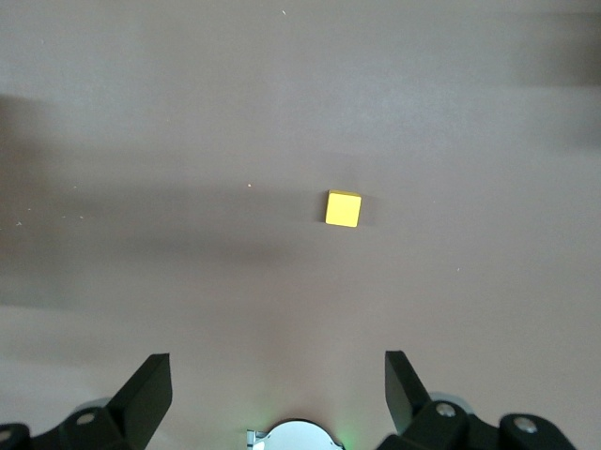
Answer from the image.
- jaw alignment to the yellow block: 8 cm right, then 5 cm up.
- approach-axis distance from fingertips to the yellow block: 41 cm.
